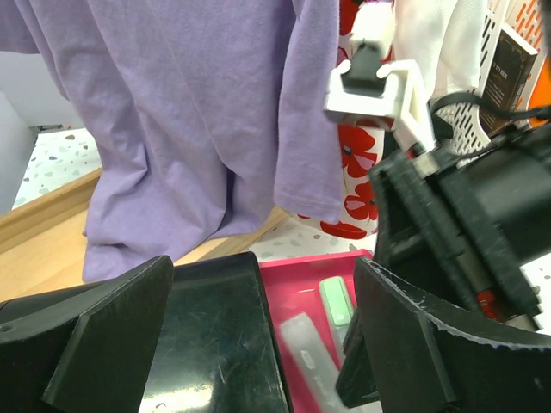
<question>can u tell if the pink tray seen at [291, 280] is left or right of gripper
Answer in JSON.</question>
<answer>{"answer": "right"}</answer>
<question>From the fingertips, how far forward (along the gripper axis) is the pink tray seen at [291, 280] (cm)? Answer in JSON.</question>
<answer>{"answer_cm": 7.1}</answer>
